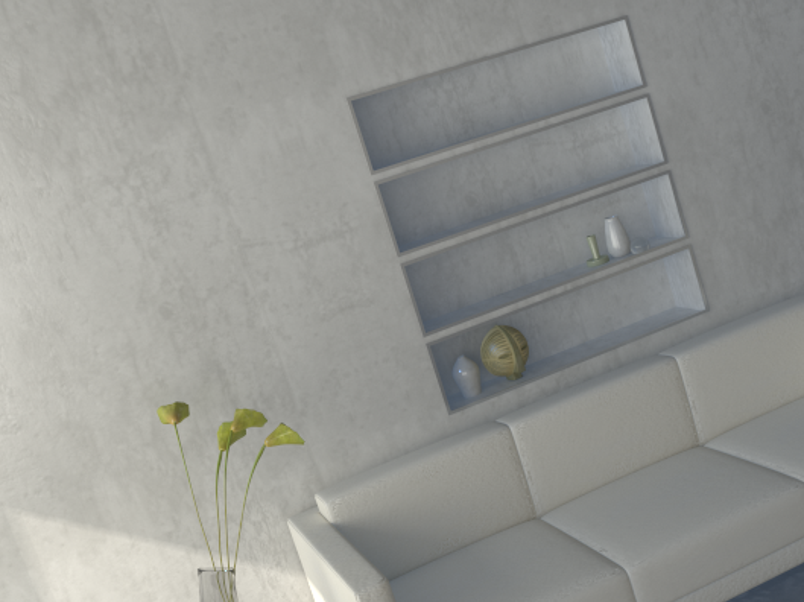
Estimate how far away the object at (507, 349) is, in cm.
422.6
